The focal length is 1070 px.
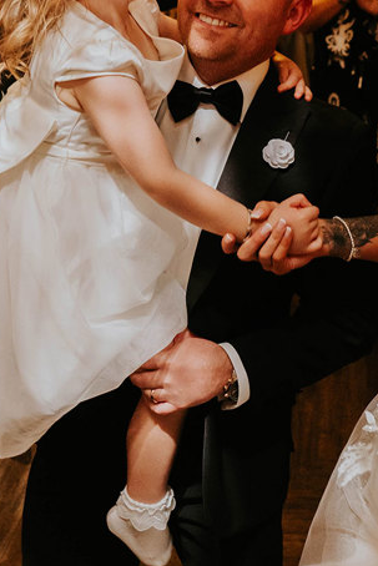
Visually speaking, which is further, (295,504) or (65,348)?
(295,504)

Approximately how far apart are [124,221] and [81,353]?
0.21m

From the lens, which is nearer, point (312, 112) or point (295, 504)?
point (312, 112)

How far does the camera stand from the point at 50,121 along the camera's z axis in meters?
1.59

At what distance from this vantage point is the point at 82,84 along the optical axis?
154 centimetres

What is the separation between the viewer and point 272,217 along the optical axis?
151cm

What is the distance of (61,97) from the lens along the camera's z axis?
1574 mm

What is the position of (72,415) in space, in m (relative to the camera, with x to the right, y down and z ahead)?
(-0.18, 0.21, 1.73)

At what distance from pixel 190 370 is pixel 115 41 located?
1.61 feet

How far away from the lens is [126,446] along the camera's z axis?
68.0 inches

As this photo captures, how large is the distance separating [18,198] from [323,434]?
6.70 feet

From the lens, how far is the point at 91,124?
159 centimetres

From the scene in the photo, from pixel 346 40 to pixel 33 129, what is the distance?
9.17ft

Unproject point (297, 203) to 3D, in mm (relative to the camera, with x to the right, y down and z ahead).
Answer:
(159, -116, 1559)

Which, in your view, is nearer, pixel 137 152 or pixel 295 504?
pixel 137 152

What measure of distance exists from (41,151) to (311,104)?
0.43m

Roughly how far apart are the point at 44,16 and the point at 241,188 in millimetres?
386

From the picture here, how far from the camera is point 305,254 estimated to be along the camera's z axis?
1.54 m

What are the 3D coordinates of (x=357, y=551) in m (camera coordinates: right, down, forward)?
(0.23, 0.37, 1.46)

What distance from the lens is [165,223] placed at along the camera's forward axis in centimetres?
163

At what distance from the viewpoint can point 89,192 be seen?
1612 mm
